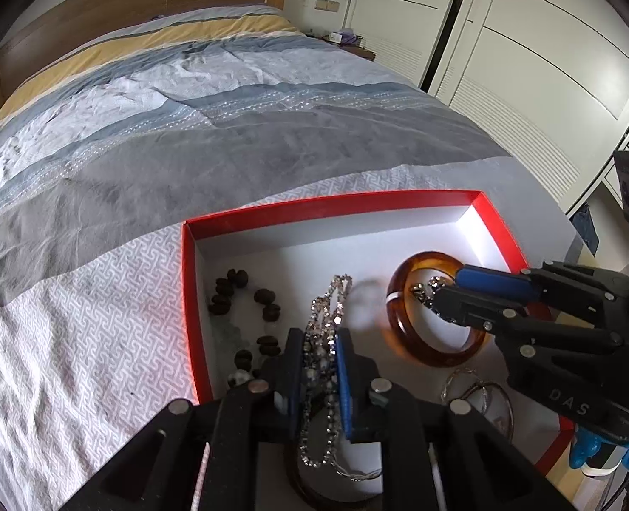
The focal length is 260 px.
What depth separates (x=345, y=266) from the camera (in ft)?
0.51

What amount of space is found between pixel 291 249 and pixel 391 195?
0.07 metres

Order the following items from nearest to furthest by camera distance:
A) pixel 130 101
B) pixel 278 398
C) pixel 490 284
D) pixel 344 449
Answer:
pixel 278 398, pixel 344 449, pixel 490 284, pixel 130 101

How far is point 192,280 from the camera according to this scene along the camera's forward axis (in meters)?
0.11

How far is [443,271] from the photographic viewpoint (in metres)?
0.16

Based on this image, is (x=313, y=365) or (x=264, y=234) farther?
(x=264, y=234)

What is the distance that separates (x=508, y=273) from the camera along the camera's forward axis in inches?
4.93

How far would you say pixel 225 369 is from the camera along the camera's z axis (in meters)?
0.11

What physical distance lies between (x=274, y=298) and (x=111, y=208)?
153mm

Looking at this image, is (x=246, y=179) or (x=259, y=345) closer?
(x=259, y=345)

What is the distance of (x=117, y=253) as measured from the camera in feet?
0.44

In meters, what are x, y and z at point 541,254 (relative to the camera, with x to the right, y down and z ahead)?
(0.247, -0.005, 0.204)

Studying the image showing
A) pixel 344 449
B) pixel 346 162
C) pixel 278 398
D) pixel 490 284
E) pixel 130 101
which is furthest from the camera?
pixel 130 101

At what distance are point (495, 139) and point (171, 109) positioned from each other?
1.18 m

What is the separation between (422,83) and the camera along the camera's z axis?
3.488 ft

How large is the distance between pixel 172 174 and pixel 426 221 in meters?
0.20

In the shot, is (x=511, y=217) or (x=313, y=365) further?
(x=511, y=217)

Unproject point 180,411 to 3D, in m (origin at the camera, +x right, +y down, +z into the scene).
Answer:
(-0.041, 0.046, 0.061)

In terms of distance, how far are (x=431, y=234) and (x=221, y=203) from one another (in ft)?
0.50

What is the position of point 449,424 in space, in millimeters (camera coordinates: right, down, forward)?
(39, 48, 56)

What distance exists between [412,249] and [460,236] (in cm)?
5.4

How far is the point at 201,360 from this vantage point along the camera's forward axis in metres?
0.09

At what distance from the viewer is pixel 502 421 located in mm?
112
